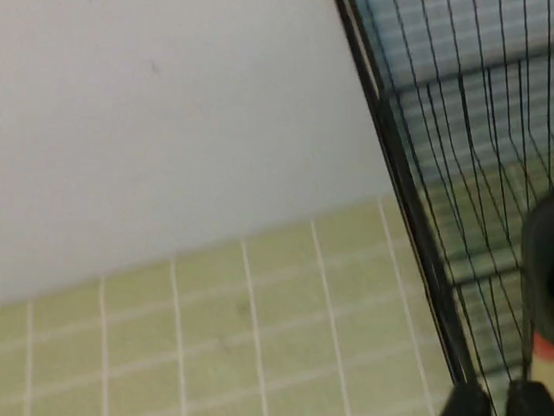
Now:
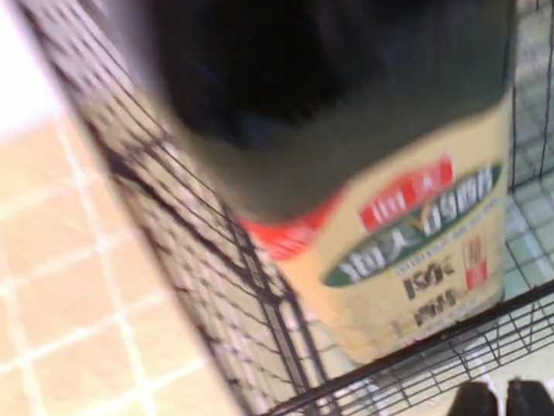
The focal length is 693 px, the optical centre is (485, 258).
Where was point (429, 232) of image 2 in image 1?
out of view
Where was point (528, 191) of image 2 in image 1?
out of view
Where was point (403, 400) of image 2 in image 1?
out of view
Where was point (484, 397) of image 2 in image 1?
on the gripper
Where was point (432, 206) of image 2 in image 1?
out of view
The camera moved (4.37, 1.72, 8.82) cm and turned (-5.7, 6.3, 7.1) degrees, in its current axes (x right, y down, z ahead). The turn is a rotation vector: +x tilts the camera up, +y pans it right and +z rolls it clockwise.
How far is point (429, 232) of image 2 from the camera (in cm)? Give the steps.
Same point in image 1: out of view, so can't triangulate
Estimated depth: about 16.1 cm
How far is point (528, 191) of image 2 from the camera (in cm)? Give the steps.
Same point in image 1: out of view, so can't triangulate
Estimated depth: about 34.6 cm
